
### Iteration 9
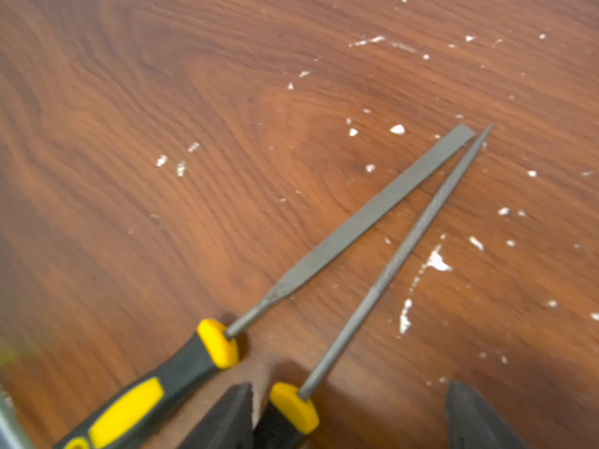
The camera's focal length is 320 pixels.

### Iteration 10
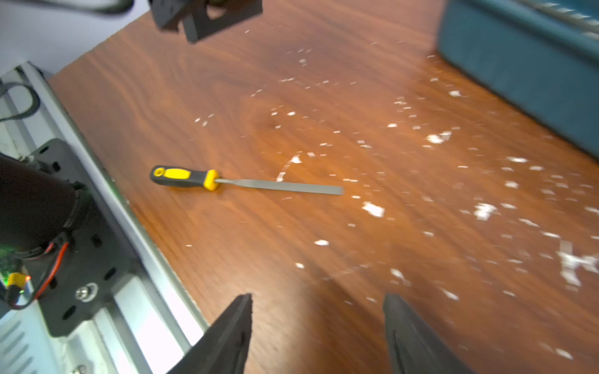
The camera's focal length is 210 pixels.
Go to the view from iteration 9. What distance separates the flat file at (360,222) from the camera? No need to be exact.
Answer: Roughly 122 mm.
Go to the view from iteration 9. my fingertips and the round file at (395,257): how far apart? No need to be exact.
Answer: It measures 50 mm.
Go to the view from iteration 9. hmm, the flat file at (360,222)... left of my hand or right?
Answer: Going by the photo, right.
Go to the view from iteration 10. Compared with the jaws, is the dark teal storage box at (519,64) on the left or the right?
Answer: I'd say right.
